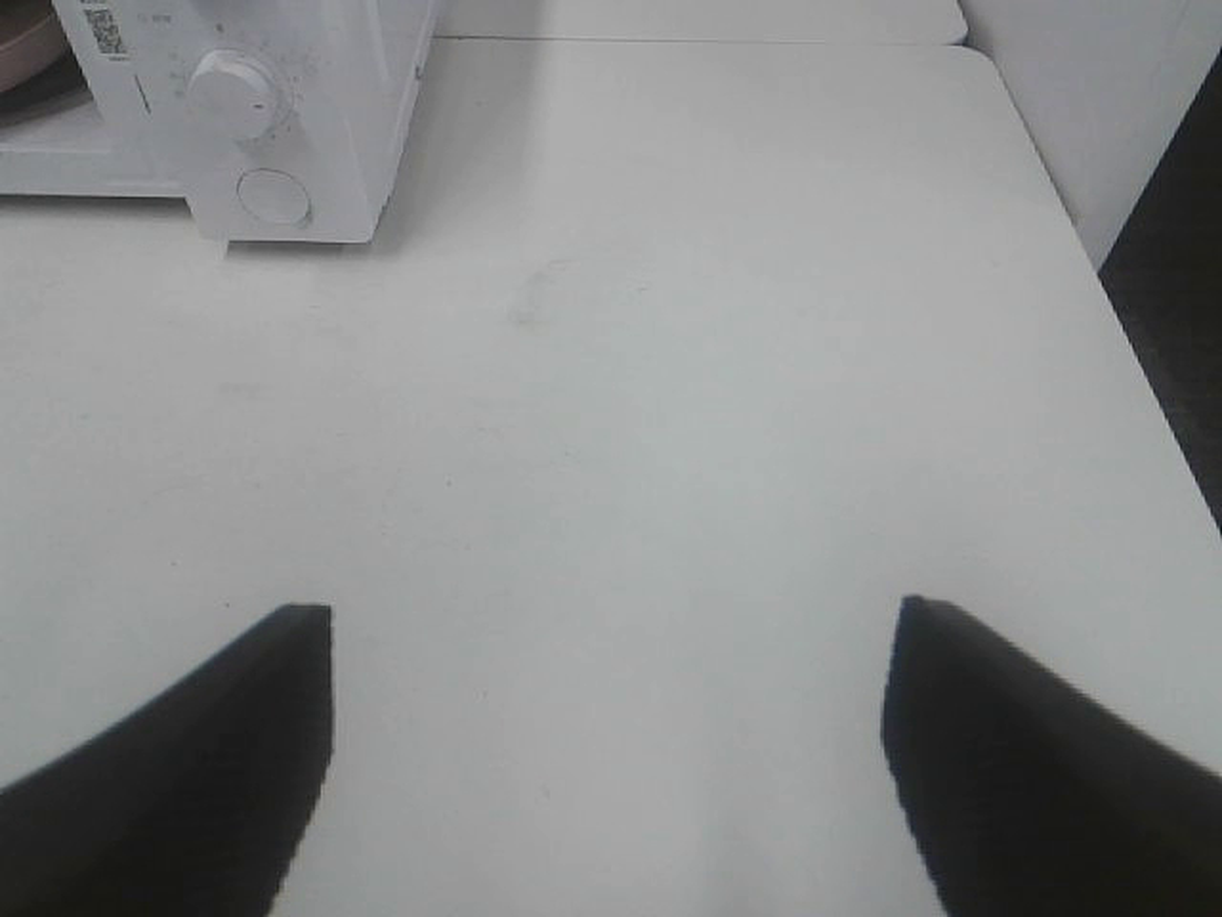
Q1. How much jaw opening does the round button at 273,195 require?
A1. around 3.5 cm

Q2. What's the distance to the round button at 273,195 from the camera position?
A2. around 48.9 cm

